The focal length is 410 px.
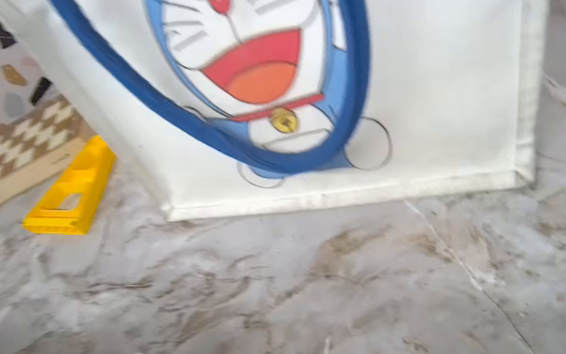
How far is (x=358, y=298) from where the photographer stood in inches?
10.50

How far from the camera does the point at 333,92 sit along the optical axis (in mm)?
255

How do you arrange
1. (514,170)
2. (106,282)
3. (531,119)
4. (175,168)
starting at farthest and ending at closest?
1. (106,282)
2. (175,168)
3. (514,170)
4. (531,119)

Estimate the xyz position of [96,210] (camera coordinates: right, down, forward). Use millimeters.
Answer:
(-202, 39, 472)

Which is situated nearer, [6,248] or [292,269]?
[292,269]

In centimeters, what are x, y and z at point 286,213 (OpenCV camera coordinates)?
(0.4, 3.0, 34.6)

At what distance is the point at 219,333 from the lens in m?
0.299

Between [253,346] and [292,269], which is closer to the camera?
[253,346]

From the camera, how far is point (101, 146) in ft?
1.722

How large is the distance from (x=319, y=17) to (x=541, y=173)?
175 millimetres

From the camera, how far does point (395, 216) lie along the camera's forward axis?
0.296 meters

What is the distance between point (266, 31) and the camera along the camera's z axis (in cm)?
24.6

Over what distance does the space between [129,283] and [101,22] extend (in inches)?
8.12

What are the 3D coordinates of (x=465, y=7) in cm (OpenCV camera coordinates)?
(9.1, -7.6, 20.9)

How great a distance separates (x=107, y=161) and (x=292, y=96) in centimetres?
32.3

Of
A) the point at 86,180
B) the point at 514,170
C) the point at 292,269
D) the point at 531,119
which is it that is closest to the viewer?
the point at 531,119

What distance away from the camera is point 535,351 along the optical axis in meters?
0.199

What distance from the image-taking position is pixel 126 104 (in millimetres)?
320

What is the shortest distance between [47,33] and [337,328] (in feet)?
0.848

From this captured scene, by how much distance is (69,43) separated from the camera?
29.6 cm

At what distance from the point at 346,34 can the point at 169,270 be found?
9.96 inches

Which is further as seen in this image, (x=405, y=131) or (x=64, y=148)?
(x=64, y=148)
